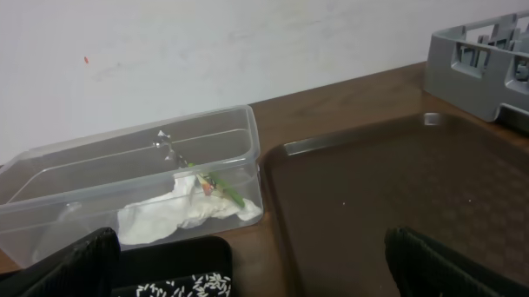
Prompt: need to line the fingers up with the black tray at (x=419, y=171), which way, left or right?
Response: Right

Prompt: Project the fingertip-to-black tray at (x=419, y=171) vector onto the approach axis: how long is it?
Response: About 0.225 m

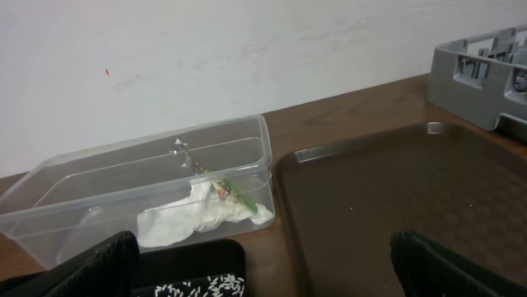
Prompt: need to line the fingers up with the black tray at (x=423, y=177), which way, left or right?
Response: Right

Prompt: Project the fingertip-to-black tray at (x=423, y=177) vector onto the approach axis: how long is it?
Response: About 0.225 m

